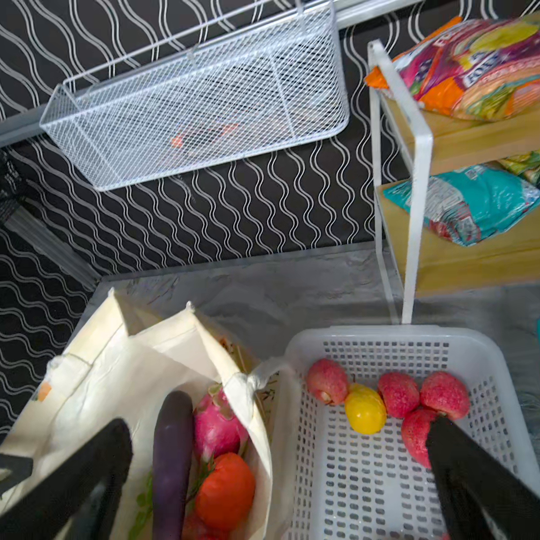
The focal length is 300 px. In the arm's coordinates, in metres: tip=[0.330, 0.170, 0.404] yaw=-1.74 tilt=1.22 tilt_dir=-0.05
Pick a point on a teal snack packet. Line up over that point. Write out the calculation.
Teal snack packet: at (470, 206)
Going straight down, the gripper lands at: (373, 523)
Error right in the picture ~ 0.193 m
Error up in the picture ~ 0.275 m
Picture right, in the arm's axes = (cos(yaw), sin(yaw)) = (cos(-1.74), sin(-1.74)) = (-0.168, -0.986)
Picture up, in the arm's axes = (-sin(yaw), cos(yaw)) = (0.986, -0.168)
Move = error right * picture right + error up * picture up = 0.193 * (-0.168, -0.986) + 0.275 * (0.986, -0.168) = (0.239, -0.236) m
Goal = tip + move = (0.330, 0.170) + (0.239, -0.236) = (0.569, -0.066) m
Length of the move = sqrt(0.239**2 + (-0.236)**2) = 0.336 m
Lined up before the move (within 0.02 m)? 0.336 >= 0.02, so no
